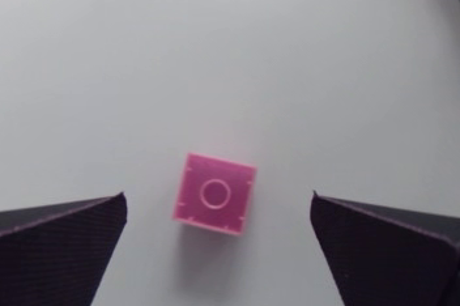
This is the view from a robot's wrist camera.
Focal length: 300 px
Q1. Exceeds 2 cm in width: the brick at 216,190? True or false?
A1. True.

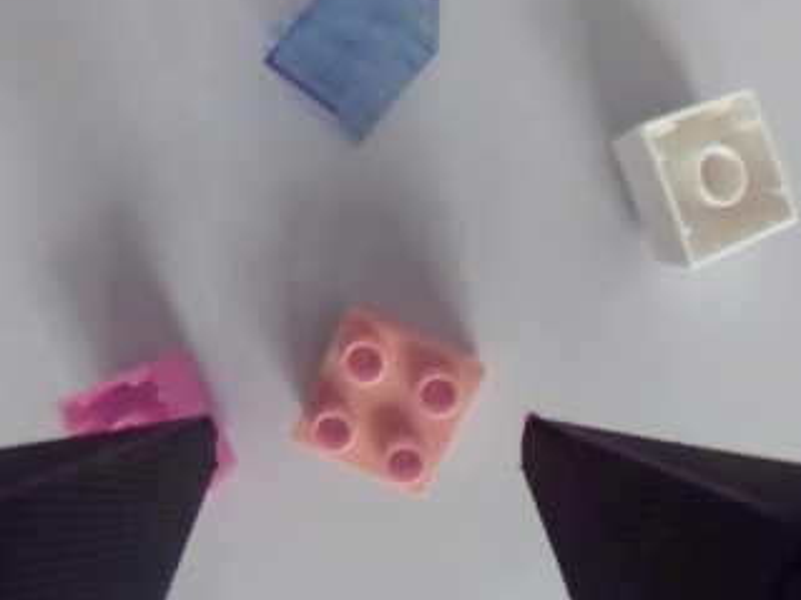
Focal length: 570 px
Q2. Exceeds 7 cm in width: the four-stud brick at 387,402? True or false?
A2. False.

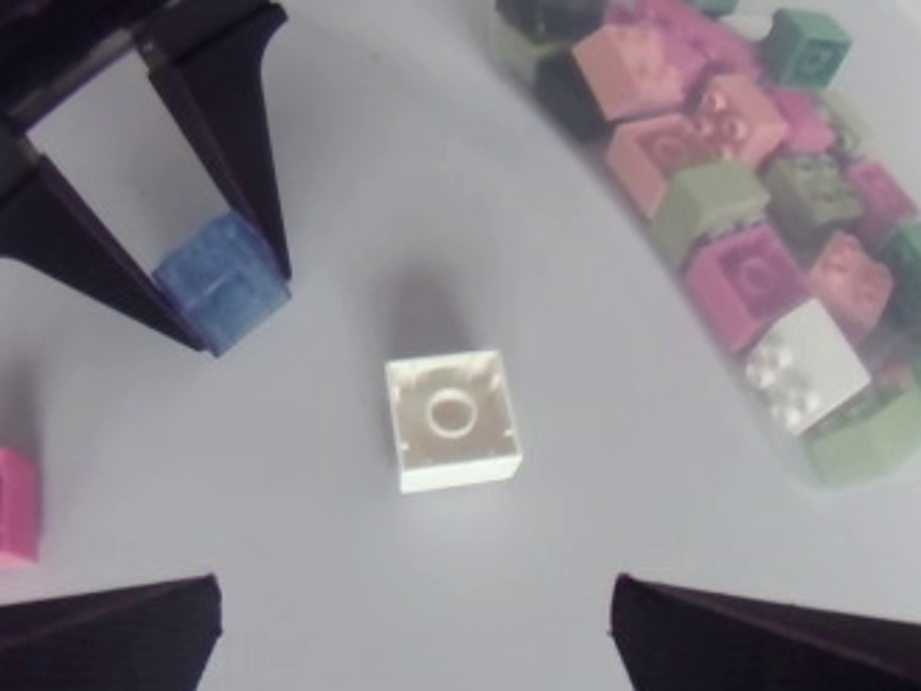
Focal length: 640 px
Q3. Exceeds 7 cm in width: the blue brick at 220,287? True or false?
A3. False.

